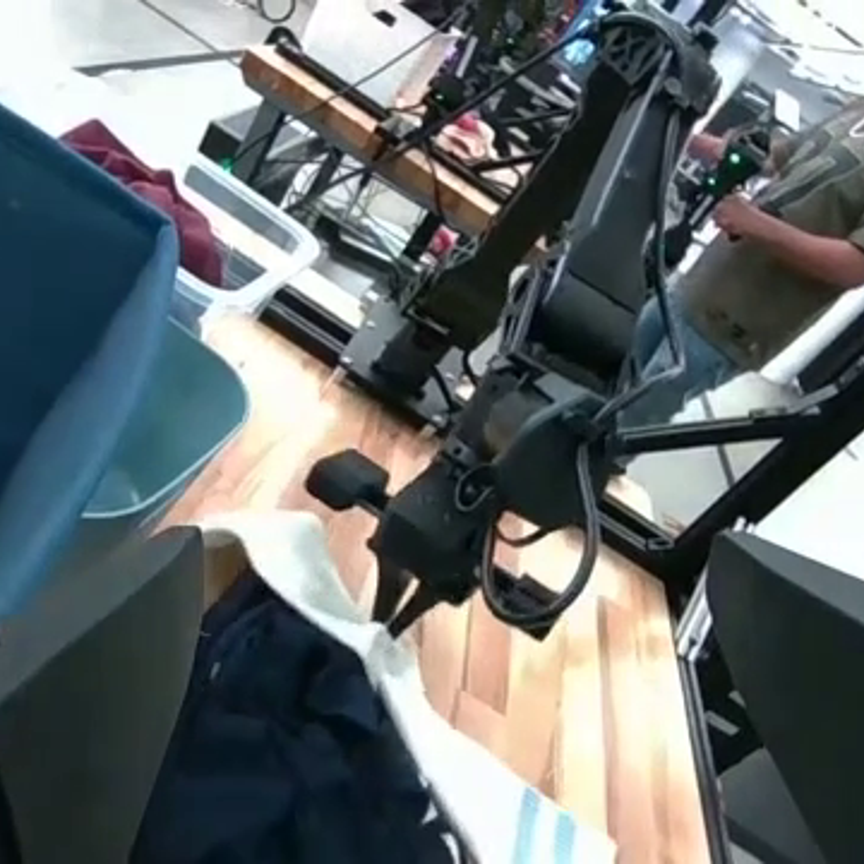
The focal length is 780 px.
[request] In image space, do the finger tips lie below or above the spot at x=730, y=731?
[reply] above
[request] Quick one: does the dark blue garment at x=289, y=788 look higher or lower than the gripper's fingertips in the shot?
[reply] lower
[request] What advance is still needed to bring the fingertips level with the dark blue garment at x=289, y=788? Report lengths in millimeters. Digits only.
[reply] 226
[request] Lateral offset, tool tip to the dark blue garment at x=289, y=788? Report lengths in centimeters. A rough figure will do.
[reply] 6 to the left
